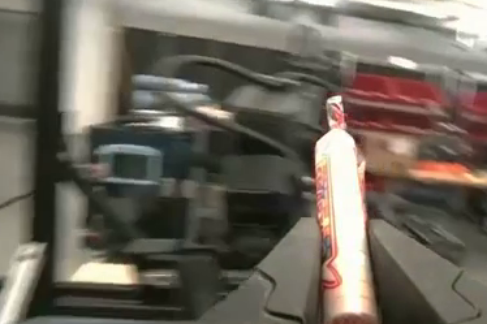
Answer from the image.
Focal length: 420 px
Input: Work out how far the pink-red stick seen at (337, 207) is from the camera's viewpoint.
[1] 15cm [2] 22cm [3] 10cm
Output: 3
